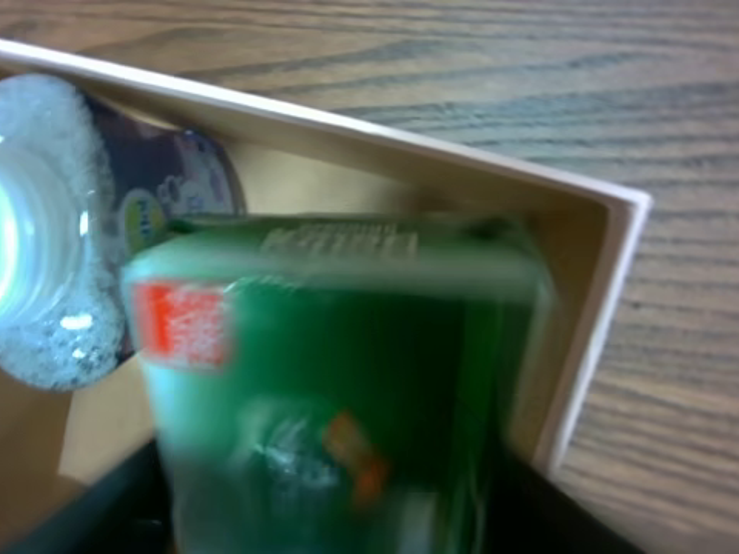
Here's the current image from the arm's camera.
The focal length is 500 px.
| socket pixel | socket not visible |
